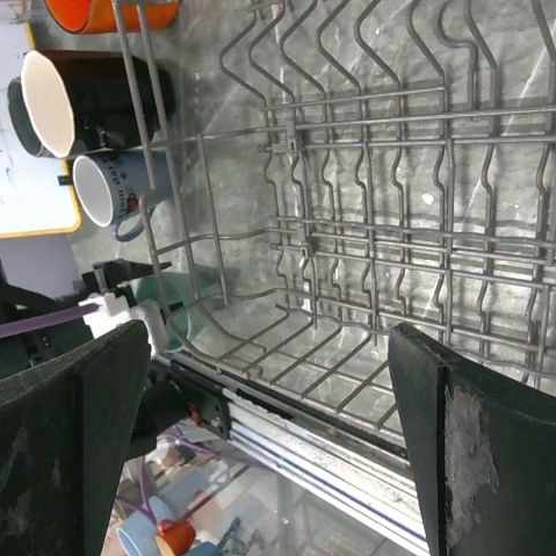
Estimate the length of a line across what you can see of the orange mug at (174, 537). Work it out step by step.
Real size ≈ 6.3 cm
Opposite edges: (157, 537), (193, 539)
Apparent size = √((193 - 157)² + (539 - 537)²) = 36 px
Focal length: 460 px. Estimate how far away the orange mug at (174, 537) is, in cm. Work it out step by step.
Distance from the camera = focal length · real size / apparent size = 460 · 6.3 / 36 = 80.5 cm
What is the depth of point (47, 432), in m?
0.082
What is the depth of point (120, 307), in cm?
32.6
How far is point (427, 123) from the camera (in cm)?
28.5
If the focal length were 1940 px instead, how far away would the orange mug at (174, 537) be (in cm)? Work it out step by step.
Distance from the camera = focal length · real size / apparent size = 1940 · 6.3 / 36 = 339.5 cm
